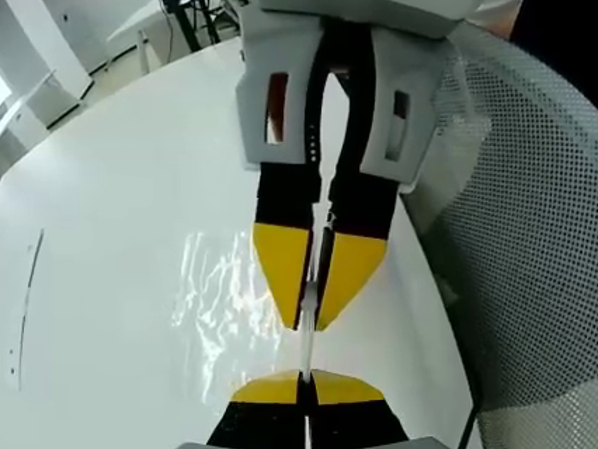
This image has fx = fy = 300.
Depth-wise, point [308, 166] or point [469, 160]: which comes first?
Between point [308, 166] and point [469, 160], the one closer to the camera is point [308, 166].

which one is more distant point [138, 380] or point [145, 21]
In terms of distance to the camera, between point [138, 380] and point [145, 21] the larger belongs to point [145, 21].

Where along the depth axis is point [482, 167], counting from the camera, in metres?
Point [482, 167] is at a depth of 0.208 meters.

